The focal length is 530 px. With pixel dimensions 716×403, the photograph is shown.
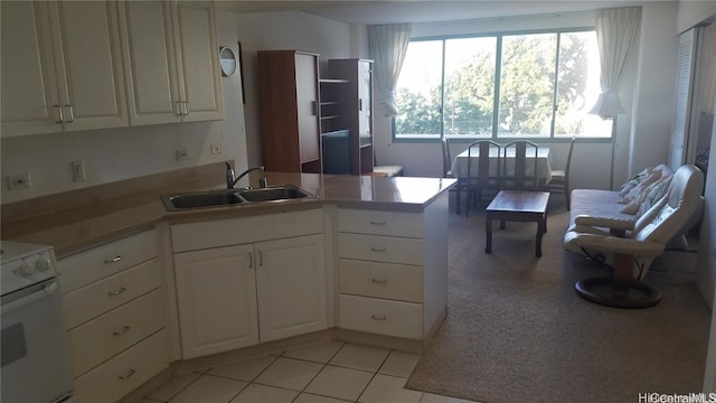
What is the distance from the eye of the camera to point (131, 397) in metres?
2.54

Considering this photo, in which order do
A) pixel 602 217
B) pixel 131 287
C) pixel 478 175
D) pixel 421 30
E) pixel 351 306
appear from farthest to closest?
pixel 421 30 → pixel 478 175 → pixel 602 217 → pixel 351 306 → pixel 131 287

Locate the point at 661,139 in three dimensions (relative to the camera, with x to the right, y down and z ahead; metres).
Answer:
(3.58, -0.73, 6.22)

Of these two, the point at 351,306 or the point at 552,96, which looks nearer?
the point at 351,306

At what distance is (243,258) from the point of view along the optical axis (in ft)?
9.36

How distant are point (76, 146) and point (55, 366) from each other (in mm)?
1319

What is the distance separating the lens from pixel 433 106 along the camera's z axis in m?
7.86

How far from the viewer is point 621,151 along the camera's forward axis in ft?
22.7

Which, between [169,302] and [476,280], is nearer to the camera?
[169,302]

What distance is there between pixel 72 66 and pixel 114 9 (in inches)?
16.4

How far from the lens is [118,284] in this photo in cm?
241

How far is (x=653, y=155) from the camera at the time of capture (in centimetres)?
629

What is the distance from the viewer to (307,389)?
2680 millimetres

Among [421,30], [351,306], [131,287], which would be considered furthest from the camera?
[421,30]

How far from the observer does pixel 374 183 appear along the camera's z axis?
3.48 metres

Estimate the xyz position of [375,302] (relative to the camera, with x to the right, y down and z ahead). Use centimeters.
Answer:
(10, 58, 303)

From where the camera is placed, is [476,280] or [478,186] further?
[478,186]

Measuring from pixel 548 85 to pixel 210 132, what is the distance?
16.5 feet

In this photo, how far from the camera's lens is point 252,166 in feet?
17.3

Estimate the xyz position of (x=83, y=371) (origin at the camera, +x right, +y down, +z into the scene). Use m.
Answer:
(-1.17, 0.72, 2.24)

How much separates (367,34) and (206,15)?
15.8ft

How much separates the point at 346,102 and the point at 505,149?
2120 millimetres

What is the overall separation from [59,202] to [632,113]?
6.42m
